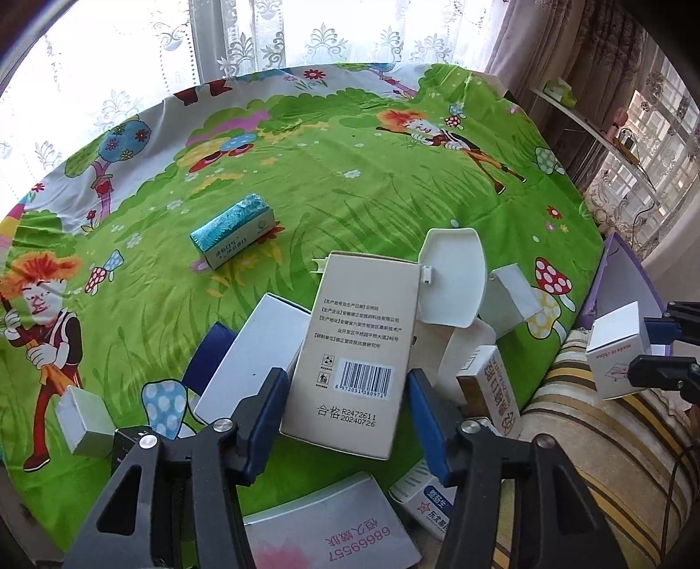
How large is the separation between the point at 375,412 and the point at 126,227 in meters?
0.33

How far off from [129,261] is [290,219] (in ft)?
0.58

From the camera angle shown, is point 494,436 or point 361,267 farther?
point 361,267

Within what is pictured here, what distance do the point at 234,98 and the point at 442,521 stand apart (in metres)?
0.60

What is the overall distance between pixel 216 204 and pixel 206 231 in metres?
0.07

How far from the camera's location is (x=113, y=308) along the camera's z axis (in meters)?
0.18

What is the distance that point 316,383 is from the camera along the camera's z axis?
0.382 feet

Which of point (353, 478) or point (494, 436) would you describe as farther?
point (353, 478)

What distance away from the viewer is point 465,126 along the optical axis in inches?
15.21

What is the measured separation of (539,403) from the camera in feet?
0.53

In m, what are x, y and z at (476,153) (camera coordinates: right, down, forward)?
(0.211, -0.240, 0.349)

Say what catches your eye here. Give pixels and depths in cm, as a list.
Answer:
- teal carton (234, 230): 20.1 cm
- white flat box (254, 355): 13.7 cm
- tall barcode box (355, 355): 11.9 cm
- brown-and-white dental box (495, 390): 14.0 cm
- cartoon-printed green cloth (333, 184): 27.2 cm
- open white hinged case (455, 280): 17.1 cm

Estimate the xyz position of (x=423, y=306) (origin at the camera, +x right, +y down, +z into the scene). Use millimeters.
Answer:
(55, 3, 184)

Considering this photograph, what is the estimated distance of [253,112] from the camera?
35.9 cm

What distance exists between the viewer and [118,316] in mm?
183

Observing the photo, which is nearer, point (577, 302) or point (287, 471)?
point (287, 471)

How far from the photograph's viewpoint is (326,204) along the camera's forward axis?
25.5cm

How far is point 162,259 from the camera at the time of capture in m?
0.21
